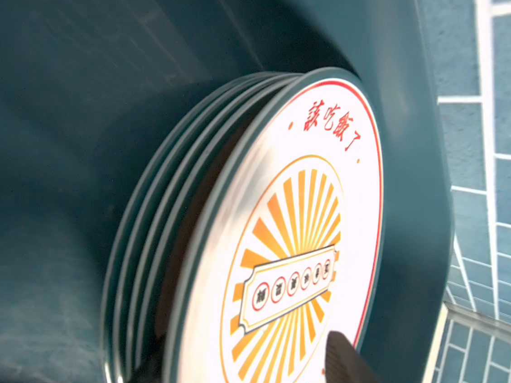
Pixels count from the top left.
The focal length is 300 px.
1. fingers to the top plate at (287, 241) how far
Estimated at 54 millimeters.
